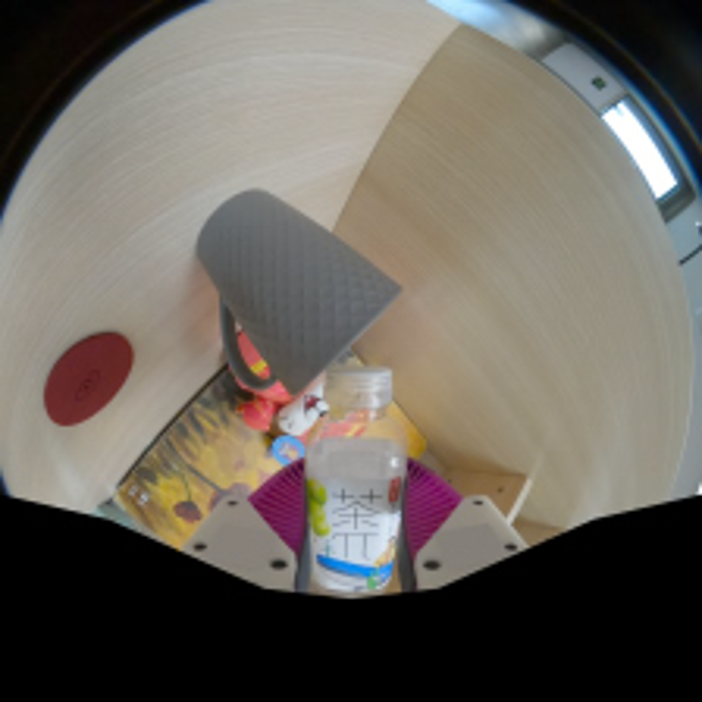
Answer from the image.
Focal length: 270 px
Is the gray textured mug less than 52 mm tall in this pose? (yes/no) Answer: no
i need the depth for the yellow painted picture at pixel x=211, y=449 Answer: Depth: 357 mm.
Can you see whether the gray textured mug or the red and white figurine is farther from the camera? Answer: I think the red and white figurine.
